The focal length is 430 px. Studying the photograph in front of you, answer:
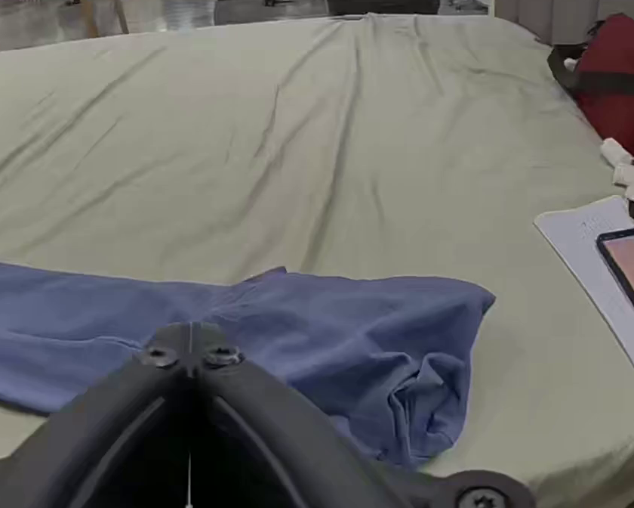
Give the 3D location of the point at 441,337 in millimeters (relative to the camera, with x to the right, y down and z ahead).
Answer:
(83, 57, 281)

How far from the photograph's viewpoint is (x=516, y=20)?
0.95 m

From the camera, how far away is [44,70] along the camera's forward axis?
806mm

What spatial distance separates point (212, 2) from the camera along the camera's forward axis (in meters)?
3.43

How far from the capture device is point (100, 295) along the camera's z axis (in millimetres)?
310

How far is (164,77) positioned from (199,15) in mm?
2909

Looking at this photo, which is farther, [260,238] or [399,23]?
[399,23]

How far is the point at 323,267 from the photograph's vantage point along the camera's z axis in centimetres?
38.7

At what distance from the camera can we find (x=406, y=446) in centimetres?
25.5

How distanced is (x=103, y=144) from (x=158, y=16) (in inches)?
135.88

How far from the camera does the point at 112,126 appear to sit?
0.58 m

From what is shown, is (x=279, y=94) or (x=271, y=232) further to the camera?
(x=279, y=94)

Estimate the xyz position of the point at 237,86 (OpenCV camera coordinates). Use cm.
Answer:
(-13.1, -28.7, 68.8)

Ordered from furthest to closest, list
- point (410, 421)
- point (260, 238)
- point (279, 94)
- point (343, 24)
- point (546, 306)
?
point (343, 24), point (279, 94), point (260, 238), point (546, 306), point (410, 421)

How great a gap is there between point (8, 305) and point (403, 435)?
1.027 ft

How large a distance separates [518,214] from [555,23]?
0.65 m

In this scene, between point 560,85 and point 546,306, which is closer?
point 546,306

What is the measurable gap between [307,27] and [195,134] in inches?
23.87

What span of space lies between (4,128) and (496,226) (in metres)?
0.76

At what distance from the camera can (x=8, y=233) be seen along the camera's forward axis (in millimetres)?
385

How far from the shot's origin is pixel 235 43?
2.949ft

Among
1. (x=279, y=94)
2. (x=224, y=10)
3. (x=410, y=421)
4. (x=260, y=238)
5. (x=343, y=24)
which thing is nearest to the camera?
(x=410, y=421)

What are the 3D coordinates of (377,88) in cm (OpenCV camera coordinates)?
(11.0, -26.6, 67.7)
